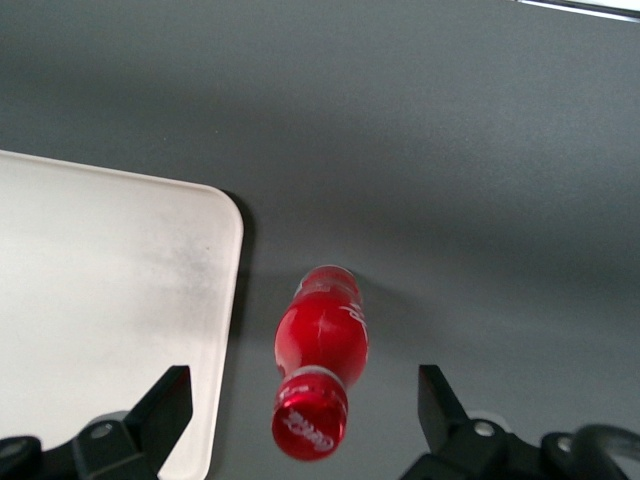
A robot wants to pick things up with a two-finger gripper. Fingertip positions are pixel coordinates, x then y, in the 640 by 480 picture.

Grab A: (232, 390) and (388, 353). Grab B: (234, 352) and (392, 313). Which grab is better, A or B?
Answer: A

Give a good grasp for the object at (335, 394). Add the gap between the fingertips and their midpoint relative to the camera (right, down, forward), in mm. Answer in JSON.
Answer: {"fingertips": [[254, 379], [371, 392]], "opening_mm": 50, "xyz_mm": [-5, 62, 163]}

